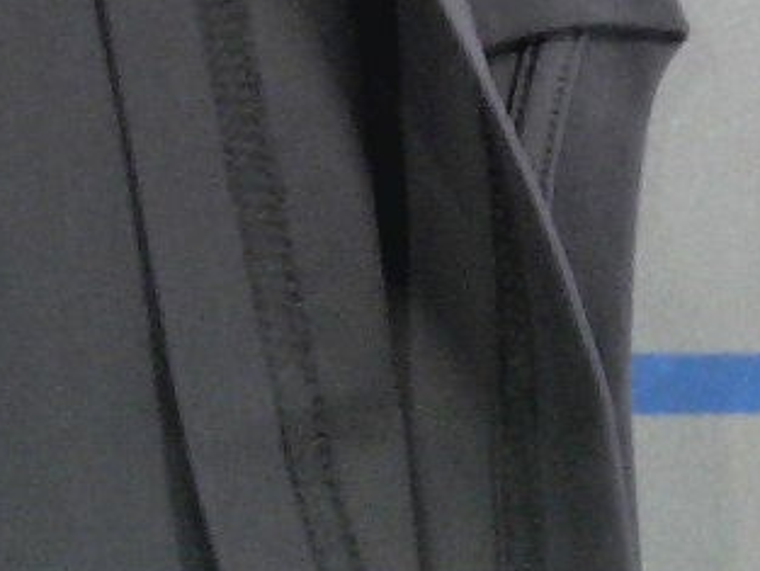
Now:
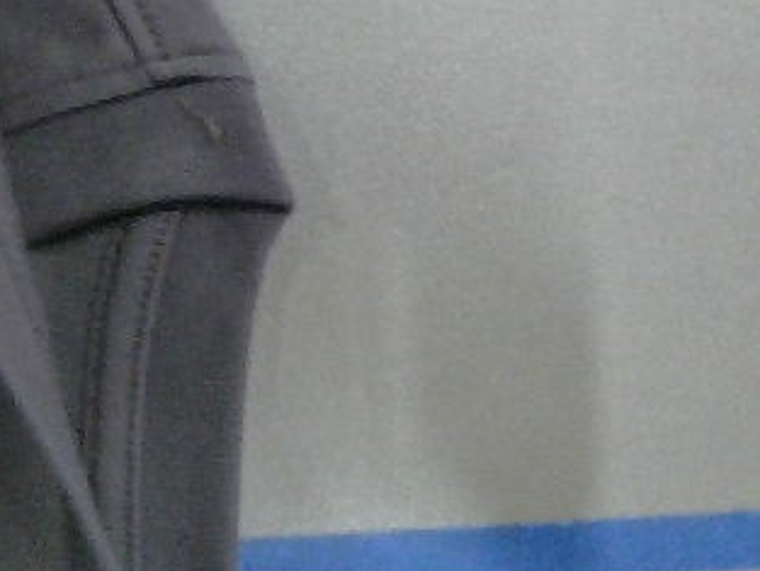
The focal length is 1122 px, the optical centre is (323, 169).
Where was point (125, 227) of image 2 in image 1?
[535, 51]
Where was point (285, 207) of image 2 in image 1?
[679, 36]
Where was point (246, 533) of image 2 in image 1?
[631, 347]
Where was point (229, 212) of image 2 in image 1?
[628, 41]
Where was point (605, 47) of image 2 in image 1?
out of view
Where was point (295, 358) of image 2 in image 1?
[674, 186]
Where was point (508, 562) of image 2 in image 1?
out of view
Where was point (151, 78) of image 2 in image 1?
out of view
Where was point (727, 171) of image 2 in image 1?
out of view
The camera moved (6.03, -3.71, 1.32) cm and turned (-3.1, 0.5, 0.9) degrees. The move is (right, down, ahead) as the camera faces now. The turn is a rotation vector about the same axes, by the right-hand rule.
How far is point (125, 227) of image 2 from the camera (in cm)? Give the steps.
Match in image 1: (535, 51)
Lens distortion: small
Corrected for the turn = (535, 51) rotated by (3.1, -0.5, -0.9) degrees = (524, -14)
Disparity in x = 524 − 125 = 399 px
Pixels from centre = 524 − 323 = 201 px
Depth = (focal length × move right − pixels from centre × move ahead) / disparity = (1122 × 6.03 − 201 × 1.32) / 399 = (6765.66 − 265.32) / 399 = 6500.34 / 399 = 16.3 cm
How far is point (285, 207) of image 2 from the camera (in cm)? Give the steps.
Match in image 1: (679, 36)
Lens distortion: small
Corrected for the turn = (679, 36) rotated by (3.1, -0.5, -0.9) degrees = (668, -31)
Disparity in x = 668 − 285 = 383 px
Pixels from centre = 668 − 323 = 345 px
Depth = (focal length × move right − pixels from centre × move ahead) / disparity = (1122 × 6.03 − 345 × 1.32) / 383 = (6765.66 − 455.4) / 383 = 6310.26 / 383 = 16.5 cm
